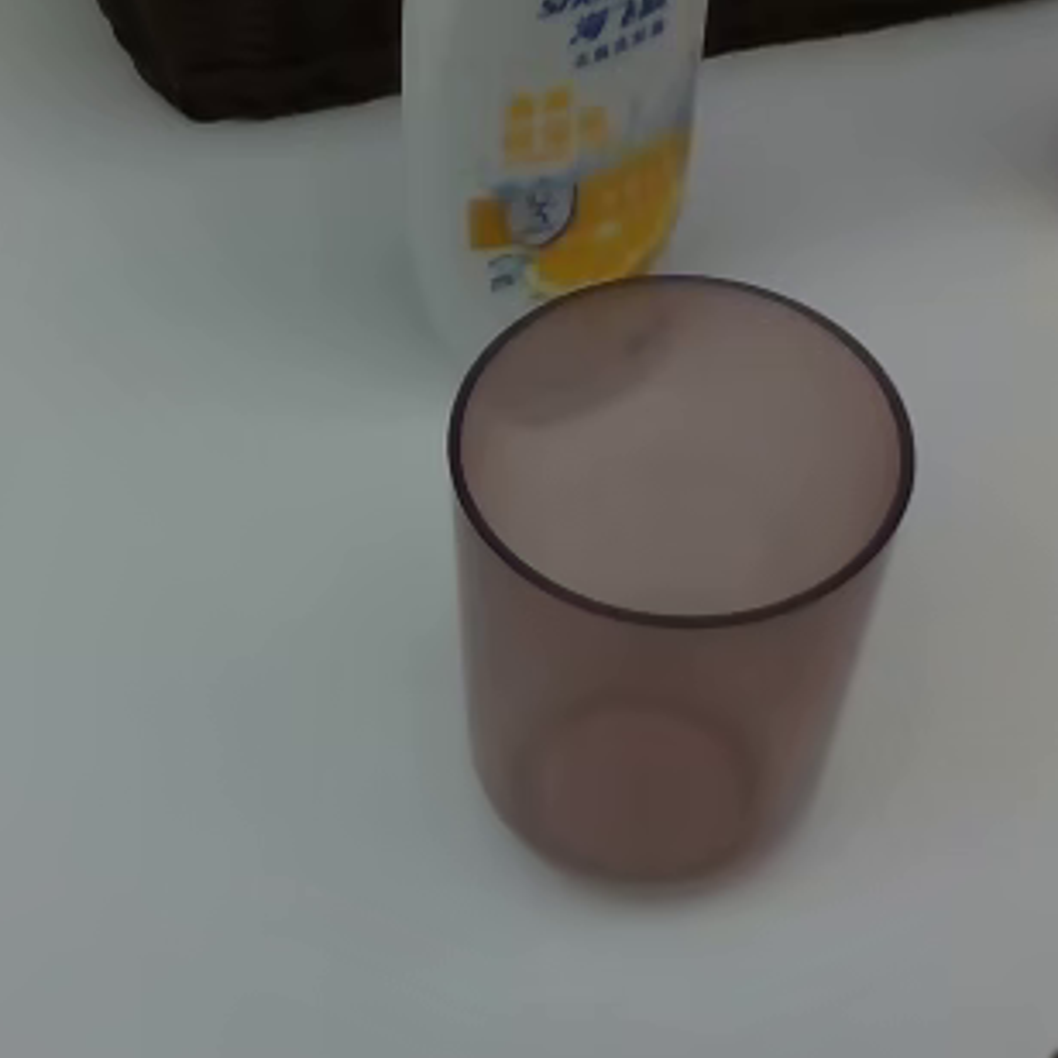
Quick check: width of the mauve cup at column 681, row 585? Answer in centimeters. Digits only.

6.5

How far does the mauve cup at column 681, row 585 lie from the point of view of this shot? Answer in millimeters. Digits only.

368

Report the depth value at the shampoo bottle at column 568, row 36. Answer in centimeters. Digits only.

36.7

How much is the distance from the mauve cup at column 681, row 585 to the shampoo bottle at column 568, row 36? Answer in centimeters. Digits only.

9.8

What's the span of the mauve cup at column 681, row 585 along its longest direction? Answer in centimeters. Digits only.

10.9

